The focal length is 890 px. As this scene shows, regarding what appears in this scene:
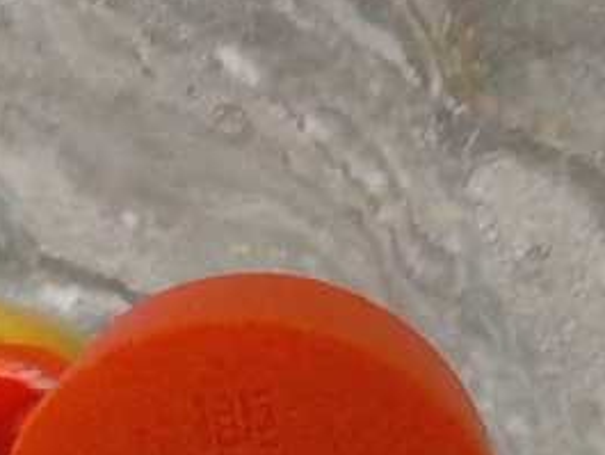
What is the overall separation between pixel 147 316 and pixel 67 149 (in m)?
0.46

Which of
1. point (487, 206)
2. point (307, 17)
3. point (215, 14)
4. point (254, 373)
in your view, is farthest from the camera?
point (215, 14)

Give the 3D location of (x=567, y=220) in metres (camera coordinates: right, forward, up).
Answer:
(0.099, 0.340, 0.003)

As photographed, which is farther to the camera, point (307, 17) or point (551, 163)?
point (307, 17)

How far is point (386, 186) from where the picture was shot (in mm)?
388

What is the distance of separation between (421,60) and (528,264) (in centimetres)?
9.4

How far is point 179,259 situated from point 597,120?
22.8 cm

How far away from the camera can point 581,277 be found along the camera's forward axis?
339 mm

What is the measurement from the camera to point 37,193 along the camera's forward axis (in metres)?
0.54

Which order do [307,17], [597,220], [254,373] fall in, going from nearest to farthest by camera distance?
[254,373], [597,220], [307,17]

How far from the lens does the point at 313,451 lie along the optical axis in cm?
7.7

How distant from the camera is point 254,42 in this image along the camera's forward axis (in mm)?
427

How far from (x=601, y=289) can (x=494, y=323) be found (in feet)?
0.15

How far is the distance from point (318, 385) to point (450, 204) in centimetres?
30.0

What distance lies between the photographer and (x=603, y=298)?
13.16 inches

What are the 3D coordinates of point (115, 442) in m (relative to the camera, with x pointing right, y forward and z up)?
(-0.017, 0.078, -0.019)

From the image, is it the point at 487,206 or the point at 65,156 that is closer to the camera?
the point at 487,206

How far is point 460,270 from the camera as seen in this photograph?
0.37 meters

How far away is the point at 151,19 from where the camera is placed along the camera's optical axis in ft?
1.54

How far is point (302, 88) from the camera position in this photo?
0.41 m

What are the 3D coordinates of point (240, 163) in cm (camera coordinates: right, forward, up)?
(-3.1, 43.8, 3.2)
